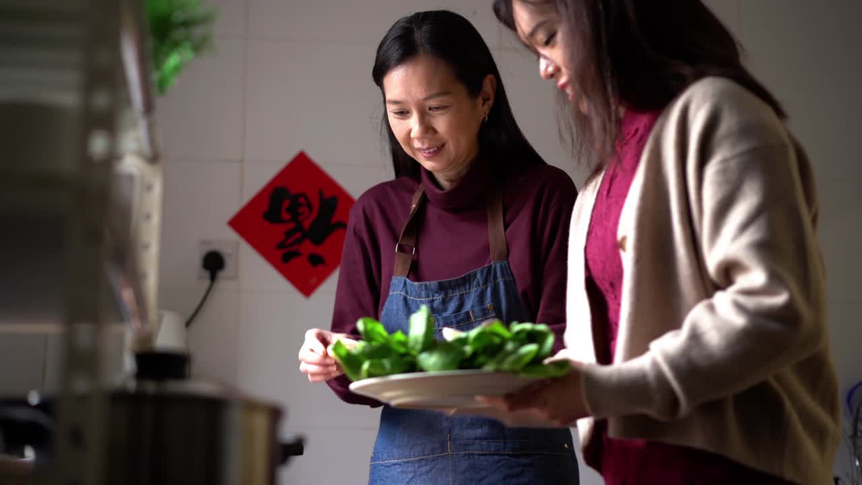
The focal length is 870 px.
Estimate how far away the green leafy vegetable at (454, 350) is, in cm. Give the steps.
Opposite edges: (330, 345), (553, 340)
Real size: about 24.4 cm
Size in pixels = sqrt((553 - 330)^2 + (345 - 340)^2) = 223 px
Depth = focal length * real size / size in pixels = 870 * 24.4 / 223 = 95.2 cm
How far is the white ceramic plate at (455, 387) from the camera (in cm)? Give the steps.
Opposite edges: (349, 383), (532, 383)
Real size: about 19.7 cm
Size in pixels = 532 - 349 = 183 px
Depth = focal length * real size / size in pixels = 870 * 19.7 / 183 = 93.7 cm
